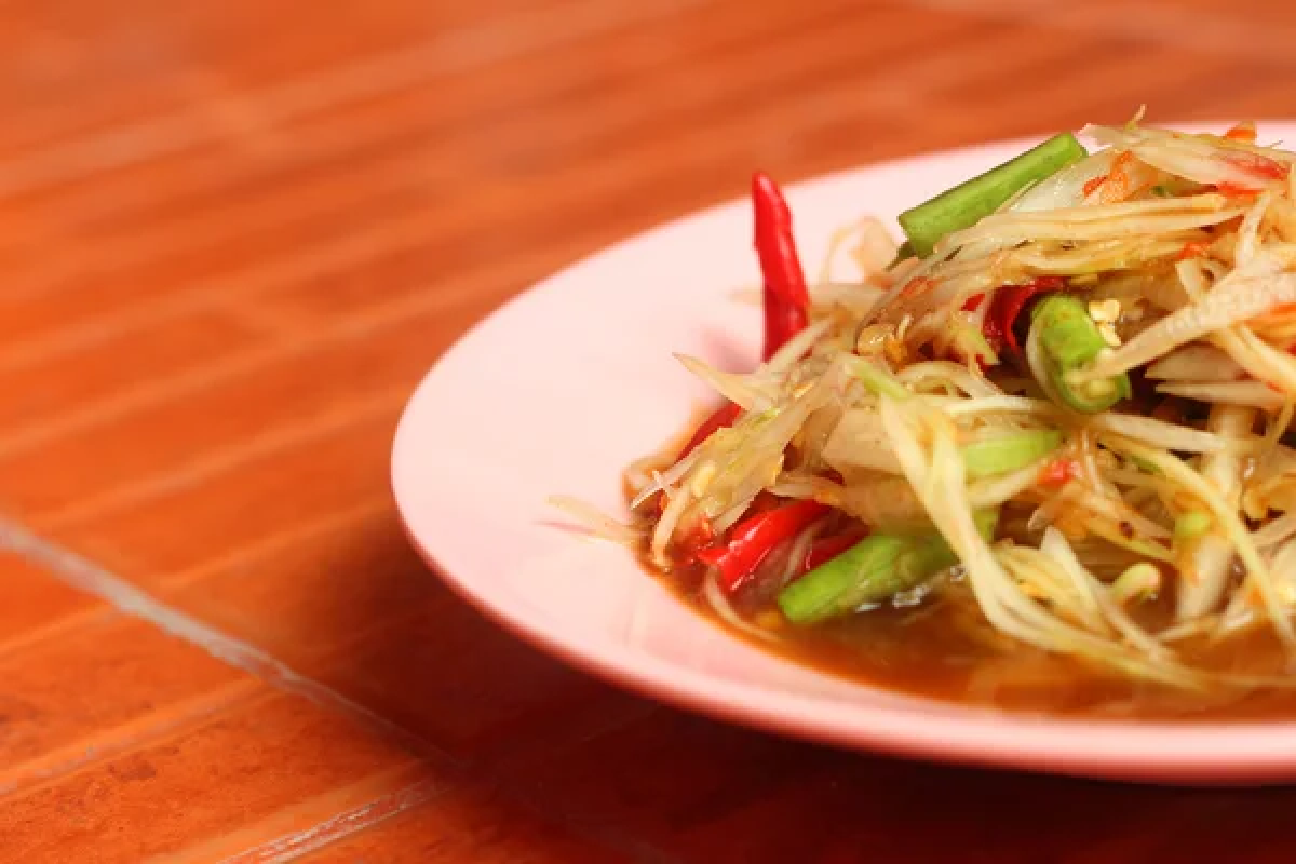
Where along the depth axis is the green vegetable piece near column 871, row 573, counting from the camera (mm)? 428 mm
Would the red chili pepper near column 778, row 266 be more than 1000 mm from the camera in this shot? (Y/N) N
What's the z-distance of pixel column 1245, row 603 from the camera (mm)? 416 mm
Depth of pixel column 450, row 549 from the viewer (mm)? 418 mm
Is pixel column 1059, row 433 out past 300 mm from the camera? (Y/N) Y
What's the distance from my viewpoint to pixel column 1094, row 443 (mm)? 432 mm
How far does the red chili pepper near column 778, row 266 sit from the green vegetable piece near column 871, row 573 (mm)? 94 mm
